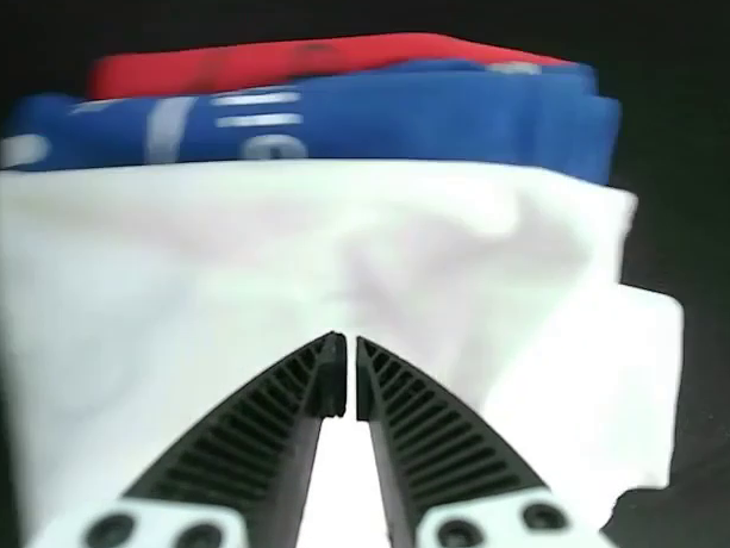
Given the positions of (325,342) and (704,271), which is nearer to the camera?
(325,342)

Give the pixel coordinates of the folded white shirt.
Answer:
(228, 257)

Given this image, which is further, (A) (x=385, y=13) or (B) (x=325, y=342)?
(A) (x=385, y=13)

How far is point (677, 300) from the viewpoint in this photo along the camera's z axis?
236 millimetres

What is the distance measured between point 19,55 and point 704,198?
297 mm

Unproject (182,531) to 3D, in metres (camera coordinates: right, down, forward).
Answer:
(-0.024, 0.034, 0.073)

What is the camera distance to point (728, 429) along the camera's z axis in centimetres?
23.3

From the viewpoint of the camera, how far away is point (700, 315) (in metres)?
0.236

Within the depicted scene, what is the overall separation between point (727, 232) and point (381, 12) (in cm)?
18.1

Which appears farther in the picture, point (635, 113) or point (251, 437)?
point (635, 113)

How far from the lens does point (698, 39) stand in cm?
24.8

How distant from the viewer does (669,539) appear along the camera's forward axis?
0.226 m

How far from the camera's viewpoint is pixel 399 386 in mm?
111

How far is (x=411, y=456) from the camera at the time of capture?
0.092 m

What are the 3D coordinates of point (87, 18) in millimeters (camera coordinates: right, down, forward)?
(-114, -105, 220)

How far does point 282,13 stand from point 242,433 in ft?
0.629

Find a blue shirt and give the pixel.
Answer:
(407, 116)

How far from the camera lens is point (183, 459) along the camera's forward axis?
8.9 centimetres

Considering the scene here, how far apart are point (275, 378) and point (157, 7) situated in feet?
0.609

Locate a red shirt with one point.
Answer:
(287,57)
